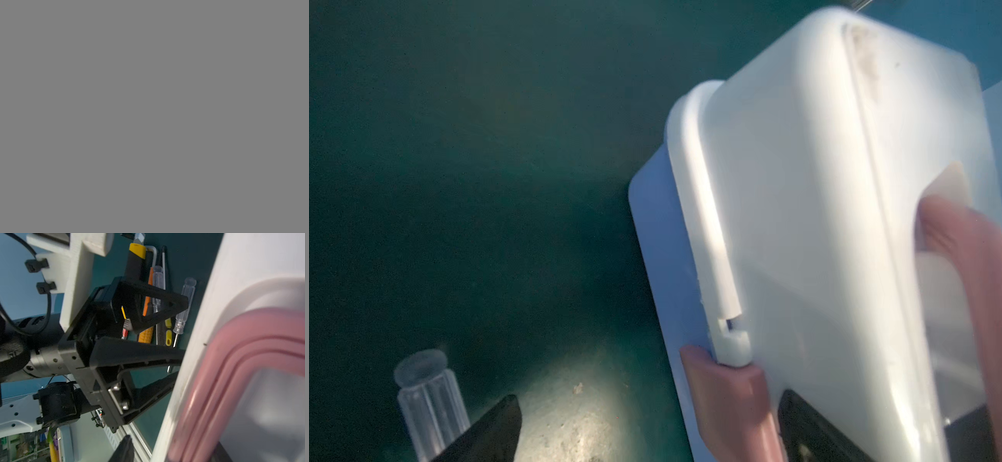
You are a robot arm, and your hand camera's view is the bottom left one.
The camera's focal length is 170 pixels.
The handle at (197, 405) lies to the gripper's right.
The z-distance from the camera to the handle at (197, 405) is three inches.
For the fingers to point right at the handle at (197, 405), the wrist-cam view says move up.
